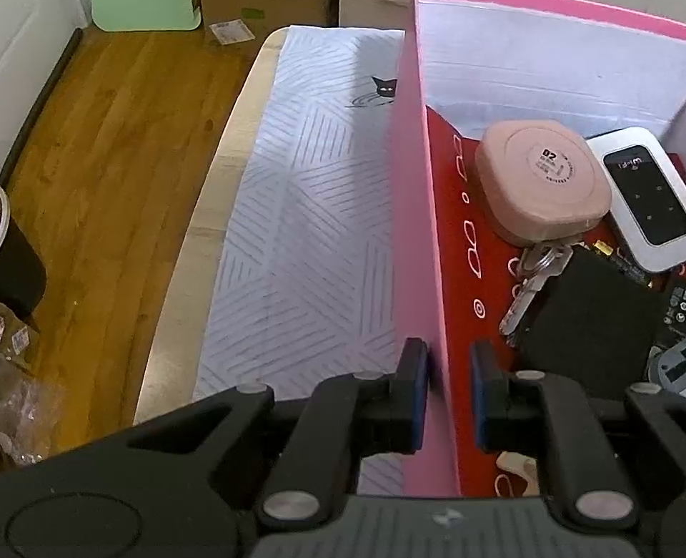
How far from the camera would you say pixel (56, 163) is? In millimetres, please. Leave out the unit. 1193
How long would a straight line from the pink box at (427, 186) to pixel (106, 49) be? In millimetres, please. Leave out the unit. 1558
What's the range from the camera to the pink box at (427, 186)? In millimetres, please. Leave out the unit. 167
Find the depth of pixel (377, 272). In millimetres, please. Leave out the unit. 278
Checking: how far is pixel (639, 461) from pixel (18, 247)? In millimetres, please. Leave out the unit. 1111
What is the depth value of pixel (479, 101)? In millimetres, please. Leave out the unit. 296
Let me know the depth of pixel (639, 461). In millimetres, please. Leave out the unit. 73
